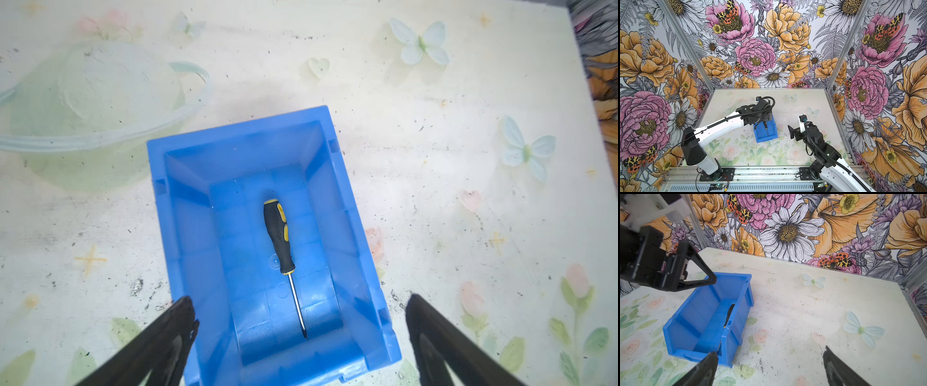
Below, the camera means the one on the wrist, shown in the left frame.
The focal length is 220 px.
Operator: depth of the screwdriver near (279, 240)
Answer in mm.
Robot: roughly 255 mm
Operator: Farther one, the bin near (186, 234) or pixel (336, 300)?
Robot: pixel (336, 300)
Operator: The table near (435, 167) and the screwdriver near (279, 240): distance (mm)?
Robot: roughly 258 mm
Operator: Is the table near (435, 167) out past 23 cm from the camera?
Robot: yes
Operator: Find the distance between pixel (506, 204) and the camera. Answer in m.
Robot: roughly 0.337 m
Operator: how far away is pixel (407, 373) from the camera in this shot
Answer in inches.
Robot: roughly 10.7 in
